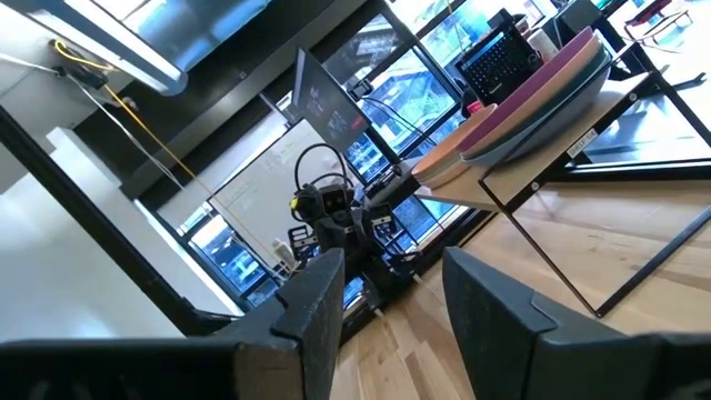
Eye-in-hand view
which nearer the point at (450, 251) vs the point at (571, 286): The point at (450, 251).
spatial distance the point at (377, 76) to the point at (142, 217): 7.6 ft.
direct distance the point at (388, 123)–the point at (571, 286): 9.7 ft.
distance to the point at (388, 123) minus distance to the point at (68, 232): 2.7 ft.
